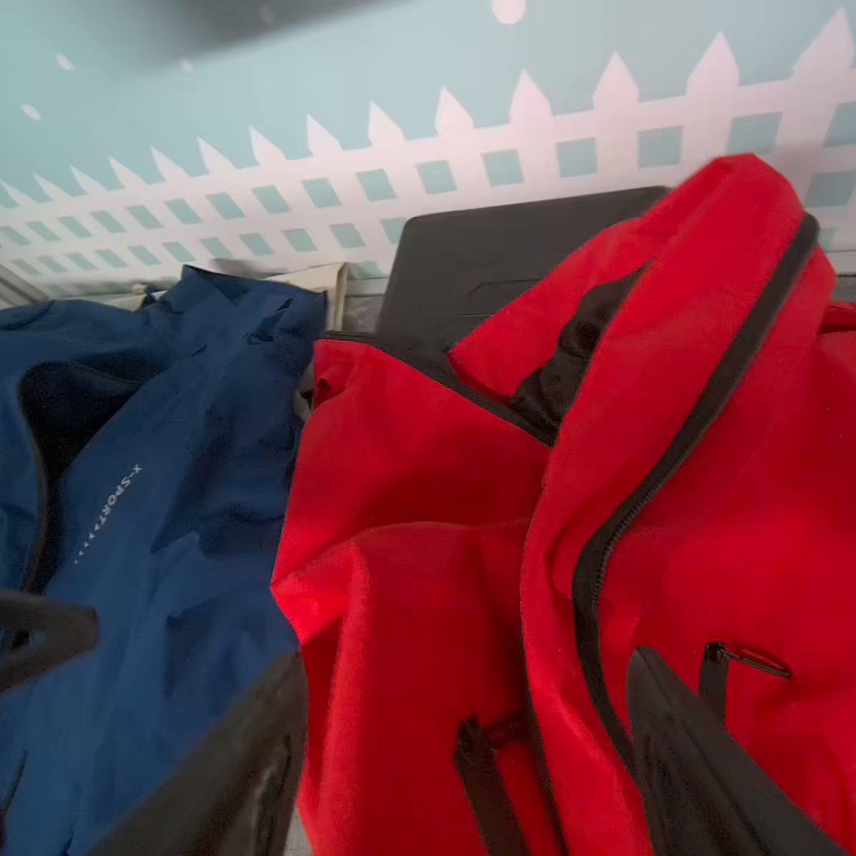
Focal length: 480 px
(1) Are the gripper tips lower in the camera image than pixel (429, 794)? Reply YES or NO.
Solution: NO
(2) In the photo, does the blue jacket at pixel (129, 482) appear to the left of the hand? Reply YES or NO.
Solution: YES
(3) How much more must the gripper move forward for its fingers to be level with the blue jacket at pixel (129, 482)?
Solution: About 11.0 in
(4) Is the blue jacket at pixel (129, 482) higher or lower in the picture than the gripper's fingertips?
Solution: Higher
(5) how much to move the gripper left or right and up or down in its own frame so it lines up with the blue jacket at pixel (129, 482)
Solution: 11.6 in left; 5.7 in down
